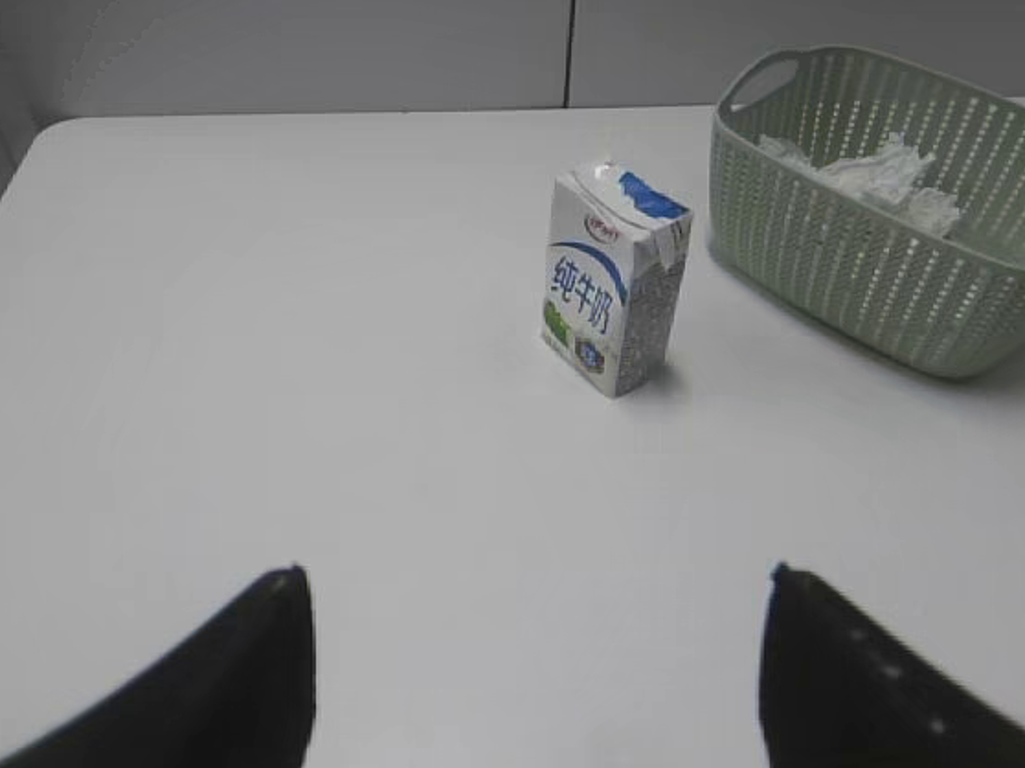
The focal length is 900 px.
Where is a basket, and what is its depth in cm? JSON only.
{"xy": [946, 305], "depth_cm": 45.8}
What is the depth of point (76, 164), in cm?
63.5
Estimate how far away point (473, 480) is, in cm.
44.8
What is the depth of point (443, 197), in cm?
62.4
